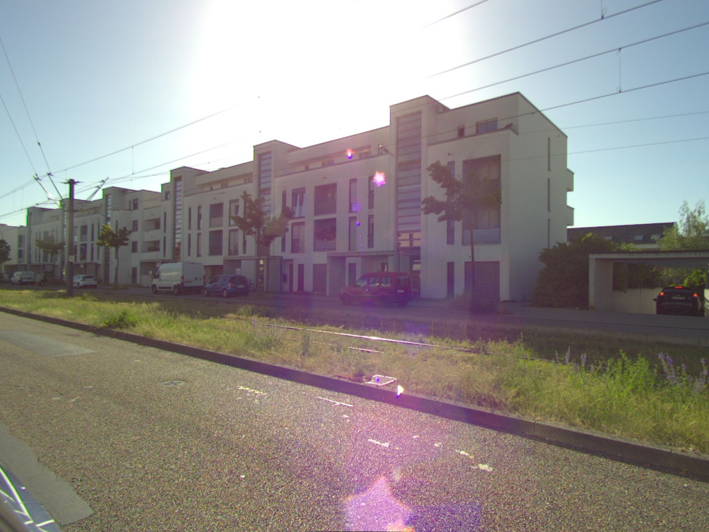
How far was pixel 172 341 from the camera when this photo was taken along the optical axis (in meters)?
8.66

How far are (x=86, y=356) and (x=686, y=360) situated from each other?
417 inches

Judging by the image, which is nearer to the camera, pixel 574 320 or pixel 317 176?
pixel 574 320

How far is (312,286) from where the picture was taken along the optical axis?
35.8 metres

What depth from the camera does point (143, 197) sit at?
2330 inches

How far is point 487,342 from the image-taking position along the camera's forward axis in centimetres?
966

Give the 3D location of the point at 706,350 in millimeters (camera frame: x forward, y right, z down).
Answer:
(8874, 7143, 1660)

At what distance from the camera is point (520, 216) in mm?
26770

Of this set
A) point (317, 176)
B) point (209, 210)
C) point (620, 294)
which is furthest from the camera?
point (209, 210)

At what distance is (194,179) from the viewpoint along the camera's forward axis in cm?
5023

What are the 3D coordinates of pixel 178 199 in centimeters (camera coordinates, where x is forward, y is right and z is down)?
(5161, -2040, -750)

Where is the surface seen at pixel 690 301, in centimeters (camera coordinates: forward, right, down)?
(1963, 1505, 155)

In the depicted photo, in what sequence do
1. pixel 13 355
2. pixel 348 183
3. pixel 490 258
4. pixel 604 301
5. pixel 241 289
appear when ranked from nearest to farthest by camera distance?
pixel 13 355 < pixel 604 301 < pixel 490 258 < pixel 241 289 < pixel 348 183

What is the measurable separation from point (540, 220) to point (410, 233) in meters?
8.84

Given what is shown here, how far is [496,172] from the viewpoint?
90.1 ft

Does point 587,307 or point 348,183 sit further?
point 348,183

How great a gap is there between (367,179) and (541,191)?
39.5 feet

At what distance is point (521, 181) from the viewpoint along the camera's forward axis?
1056 inches

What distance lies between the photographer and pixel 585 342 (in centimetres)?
1006

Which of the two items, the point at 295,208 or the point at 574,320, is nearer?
the point at 574,320

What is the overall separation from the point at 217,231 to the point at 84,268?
25646mm

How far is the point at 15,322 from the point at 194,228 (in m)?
35.4

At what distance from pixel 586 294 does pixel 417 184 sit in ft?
42.2
